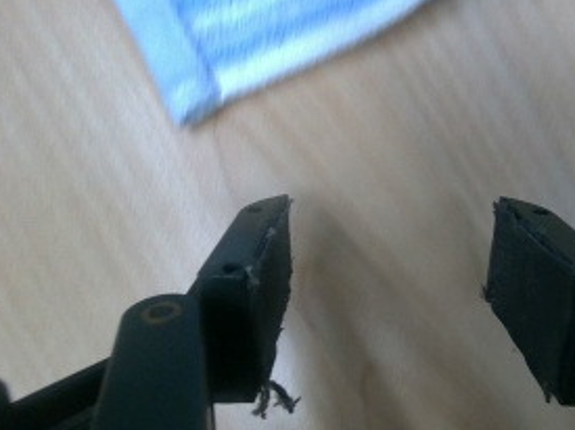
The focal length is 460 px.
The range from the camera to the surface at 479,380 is 11.1 centimetres.
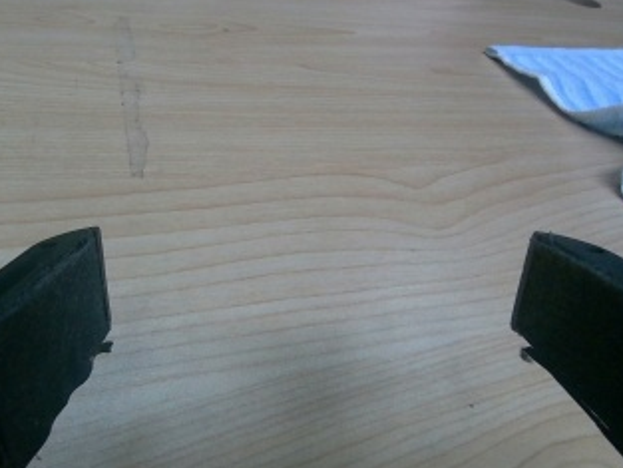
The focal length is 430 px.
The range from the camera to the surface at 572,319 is 8.1 centimetres.
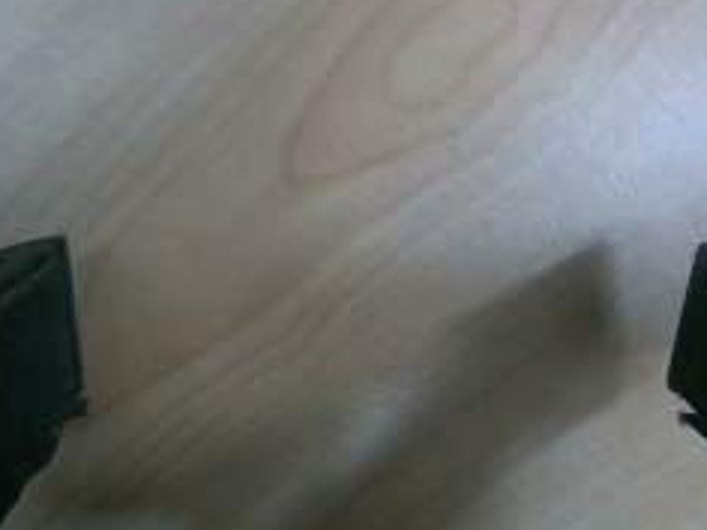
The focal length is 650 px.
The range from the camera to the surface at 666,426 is 11.2 centimetres.
